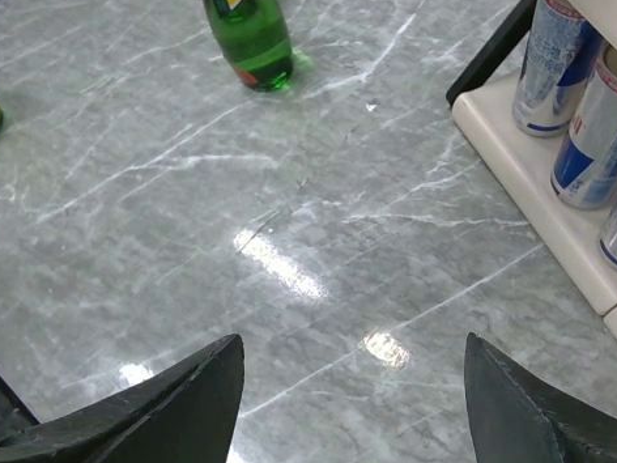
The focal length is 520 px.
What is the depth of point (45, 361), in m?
0.456
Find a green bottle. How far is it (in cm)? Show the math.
Position in the image: (242, 4)
Edge pixels: (216, 38), (281, 15)
Span in pixels = √((281 - 216)² + (38 - 15)²) = 69 px
Actual span ≈ 6.4 cm
Depth = focal length × actual span / span in pixels = 520 × 6.4 / 69 = 48.2 cm
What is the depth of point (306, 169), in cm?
49.2
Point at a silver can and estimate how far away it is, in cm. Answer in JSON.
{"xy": [564, 43], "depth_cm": 34.9}
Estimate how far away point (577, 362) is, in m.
0.396
